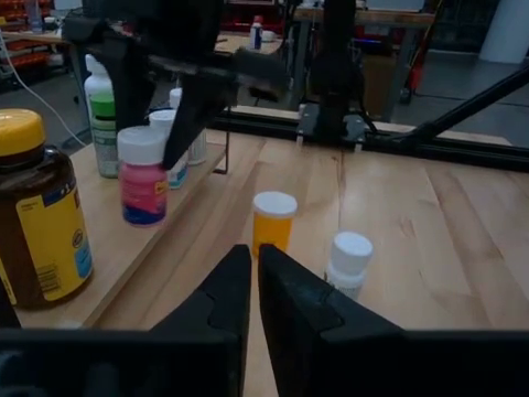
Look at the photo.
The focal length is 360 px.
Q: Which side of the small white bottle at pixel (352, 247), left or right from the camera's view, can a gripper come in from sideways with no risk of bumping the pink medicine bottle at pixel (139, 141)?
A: Right
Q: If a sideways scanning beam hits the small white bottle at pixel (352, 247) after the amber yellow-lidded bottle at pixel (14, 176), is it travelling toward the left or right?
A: Right
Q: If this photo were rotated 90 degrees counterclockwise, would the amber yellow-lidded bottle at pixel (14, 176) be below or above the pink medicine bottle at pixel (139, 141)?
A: Below
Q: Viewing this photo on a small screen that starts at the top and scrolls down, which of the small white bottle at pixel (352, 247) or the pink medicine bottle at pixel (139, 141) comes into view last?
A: The small white bottle
